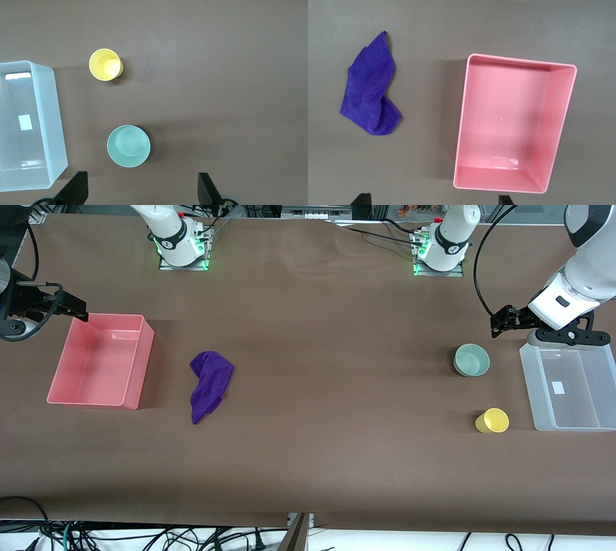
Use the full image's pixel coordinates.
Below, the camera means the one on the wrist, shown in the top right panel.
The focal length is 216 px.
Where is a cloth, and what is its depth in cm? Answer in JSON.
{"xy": [371, 95], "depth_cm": 54.3}
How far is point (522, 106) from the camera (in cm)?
58.3
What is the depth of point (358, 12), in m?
0.507
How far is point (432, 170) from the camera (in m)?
0.627
